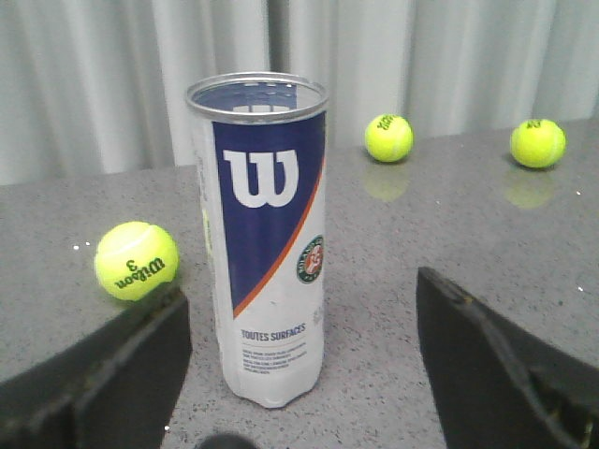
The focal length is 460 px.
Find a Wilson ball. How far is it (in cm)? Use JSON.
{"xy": [539, 140], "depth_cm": 61.7}
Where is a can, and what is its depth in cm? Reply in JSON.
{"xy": [258, 125], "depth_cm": 21.0}
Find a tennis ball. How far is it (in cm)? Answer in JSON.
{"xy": [136, 259], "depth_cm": 37.6}
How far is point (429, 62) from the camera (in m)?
0.732
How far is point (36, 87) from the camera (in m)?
0.596
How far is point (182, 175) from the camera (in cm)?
63.7
